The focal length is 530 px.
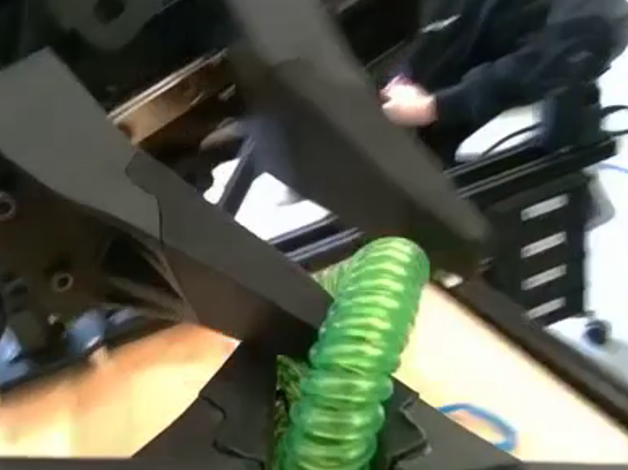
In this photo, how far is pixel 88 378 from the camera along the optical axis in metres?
0.452

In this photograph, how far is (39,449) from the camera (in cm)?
38.0

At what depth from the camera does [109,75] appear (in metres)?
0.120

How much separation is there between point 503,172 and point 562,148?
0.221 ft

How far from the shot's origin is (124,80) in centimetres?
12.3

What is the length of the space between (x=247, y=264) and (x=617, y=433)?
0.308 metres

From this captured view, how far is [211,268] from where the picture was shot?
0.083m

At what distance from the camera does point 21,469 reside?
1.25 inches

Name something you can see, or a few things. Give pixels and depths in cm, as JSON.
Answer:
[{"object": "green coil", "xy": [341, 389], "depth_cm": 6.3}]

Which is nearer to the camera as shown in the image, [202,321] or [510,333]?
[202,321]

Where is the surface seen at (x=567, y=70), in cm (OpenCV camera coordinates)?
(24.3, -16.0, 55.9)

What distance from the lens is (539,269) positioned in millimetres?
626

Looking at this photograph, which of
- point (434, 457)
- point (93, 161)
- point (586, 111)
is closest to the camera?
point (434, 457)

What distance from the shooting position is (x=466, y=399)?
13.93 inches

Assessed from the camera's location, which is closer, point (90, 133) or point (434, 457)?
point (434, 457)

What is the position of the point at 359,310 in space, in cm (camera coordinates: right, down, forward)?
(0.6, 1.0, 7.1)

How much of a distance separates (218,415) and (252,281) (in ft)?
0.076

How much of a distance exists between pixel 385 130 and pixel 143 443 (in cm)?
35.0
